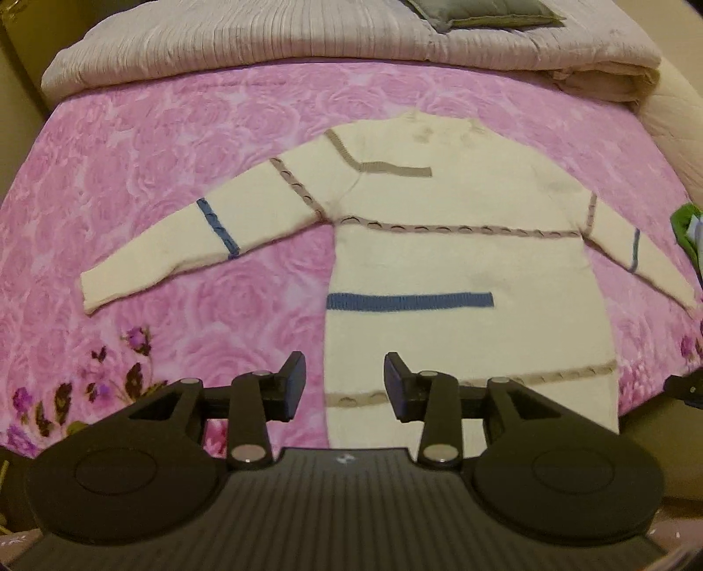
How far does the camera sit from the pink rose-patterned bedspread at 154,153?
51.3 cm
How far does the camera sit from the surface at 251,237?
43.4 cm
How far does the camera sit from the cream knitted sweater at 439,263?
42.5 cm
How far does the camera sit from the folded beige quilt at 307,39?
58.0 cm
